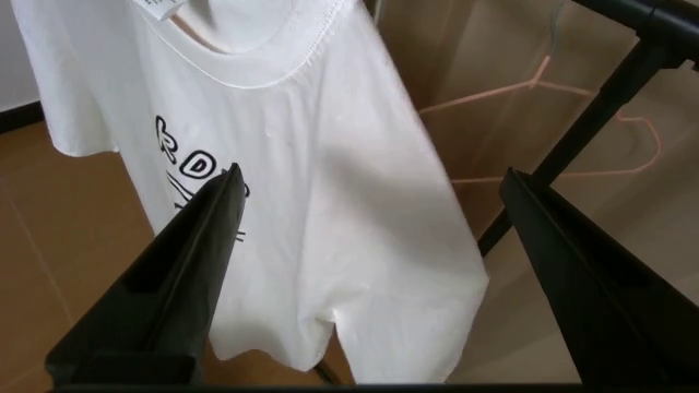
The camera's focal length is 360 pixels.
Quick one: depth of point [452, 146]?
about 26.9 inches
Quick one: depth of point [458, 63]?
about 22.4 inches
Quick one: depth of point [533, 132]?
about 21.6 inches
